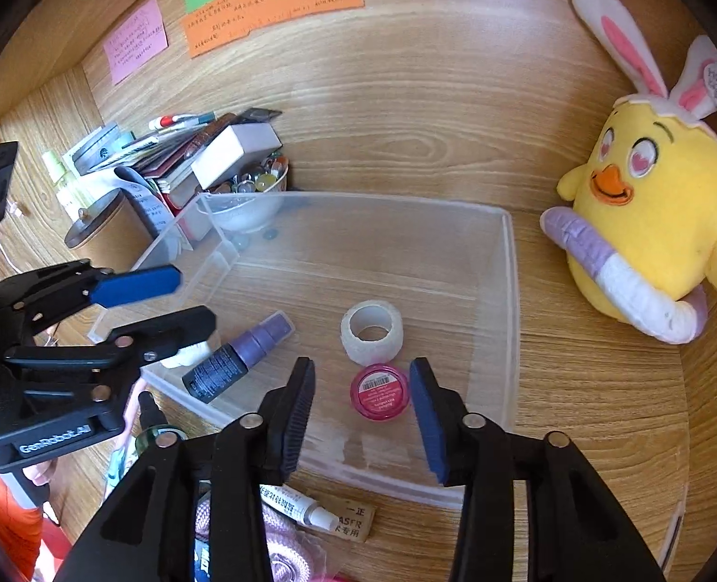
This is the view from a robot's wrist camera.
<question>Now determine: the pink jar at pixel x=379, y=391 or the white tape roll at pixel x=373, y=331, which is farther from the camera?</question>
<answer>white tape roll</answer>
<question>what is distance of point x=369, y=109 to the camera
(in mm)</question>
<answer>239</answer>
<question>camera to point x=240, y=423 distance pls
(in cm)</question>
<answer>7.3</answer>
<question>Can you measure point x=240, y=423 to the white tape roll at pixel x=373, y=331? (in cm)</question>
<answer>12.7</answer>
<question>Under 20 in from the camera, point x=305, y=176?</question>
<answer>Yes</answer>
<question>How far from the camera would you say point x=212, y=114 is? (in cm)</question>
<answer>26.9</answer>
